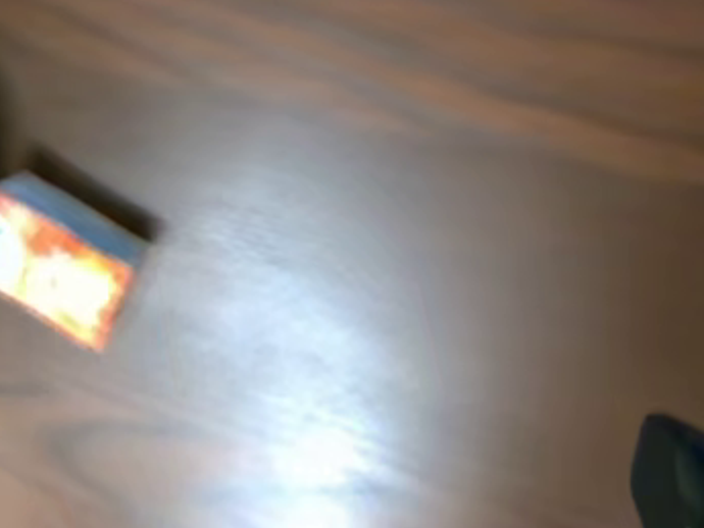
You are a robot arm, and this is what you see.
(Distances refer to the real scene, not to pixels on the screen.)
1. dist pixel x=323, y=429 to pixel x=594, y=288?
5.6in
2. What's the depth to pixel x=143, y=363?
13.1in
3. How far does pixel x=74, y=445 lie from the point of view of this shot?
14.3in
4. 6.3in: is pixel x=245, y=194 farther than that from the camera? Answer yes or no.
yes
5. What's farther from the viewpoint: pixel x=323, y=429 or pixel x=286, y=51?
pixel x=323, y=429
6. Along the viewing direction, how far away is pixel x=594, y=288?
11.1in
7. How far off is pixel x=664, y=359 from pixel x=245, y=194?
7.4in
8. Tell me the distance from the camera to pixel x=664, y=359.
11.4in
